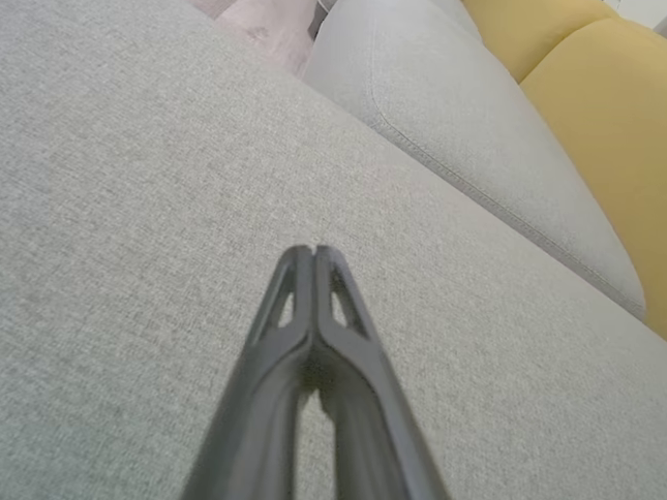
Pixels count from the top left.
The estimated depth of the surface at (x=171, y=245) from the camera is 194 mm.
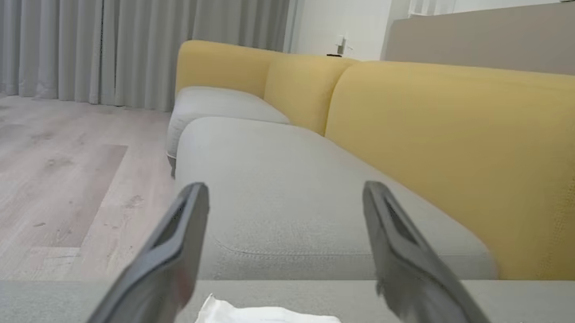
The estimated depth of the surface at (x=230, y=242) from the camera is 597 mm.
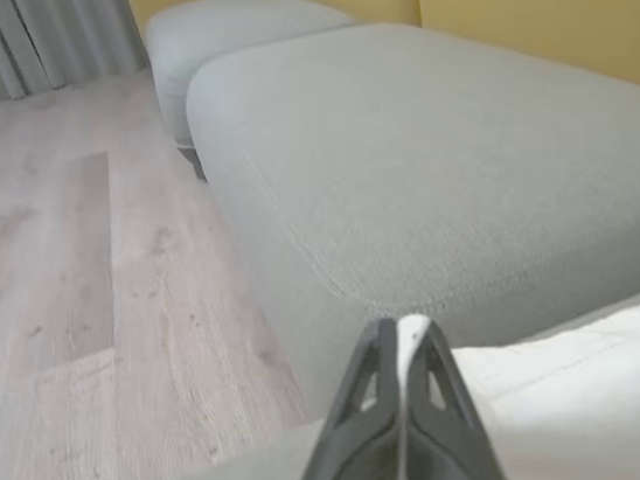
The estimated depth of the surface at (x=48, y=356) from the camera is 1089 mm.
